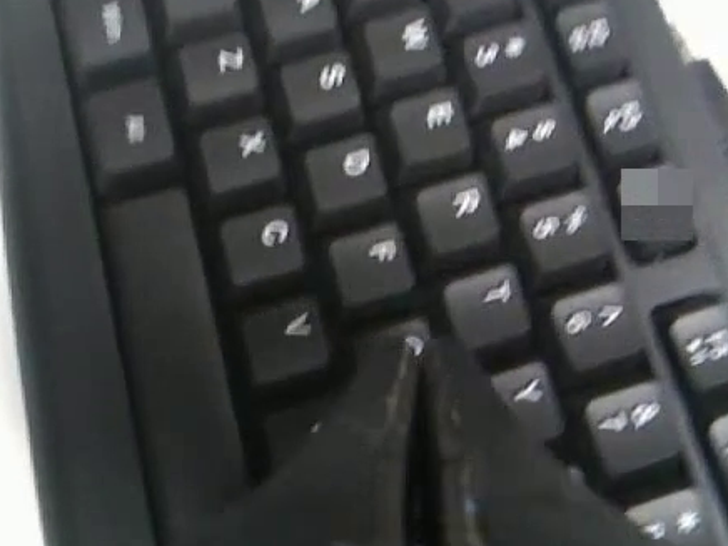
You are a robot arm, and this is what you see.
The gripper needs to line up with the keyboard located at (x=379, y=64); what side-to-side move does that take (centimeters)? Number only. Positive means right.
-0.7

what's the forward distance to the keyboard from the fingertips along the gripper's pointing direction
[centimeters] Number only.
6.7

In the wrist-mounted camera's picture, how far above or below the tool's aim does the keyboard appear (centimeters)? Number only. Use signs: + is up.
4.3

